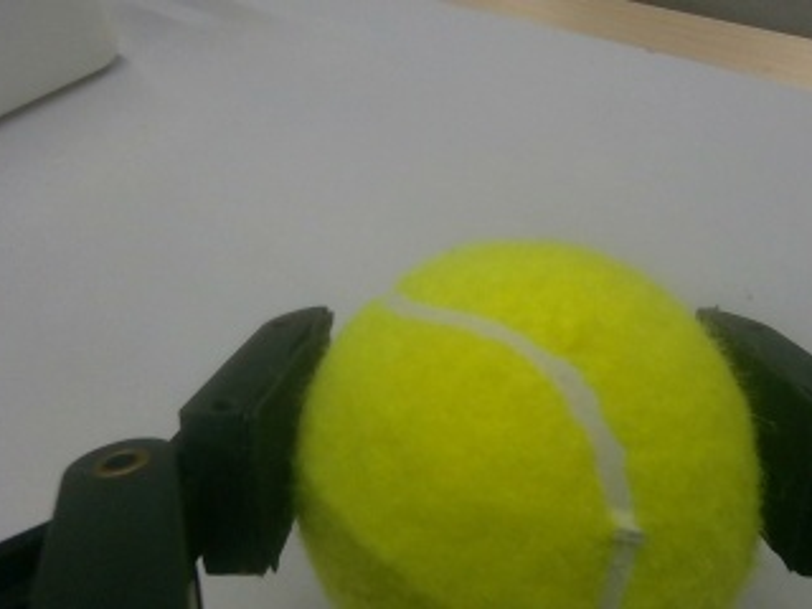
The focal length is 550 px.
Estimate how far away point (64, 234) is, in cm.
19.4
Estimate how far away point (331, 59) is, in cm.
26.4
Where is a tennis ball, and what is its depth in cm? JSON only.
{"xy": [526, 458], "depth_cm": 6.3}
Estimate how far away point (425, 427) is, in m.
0.066
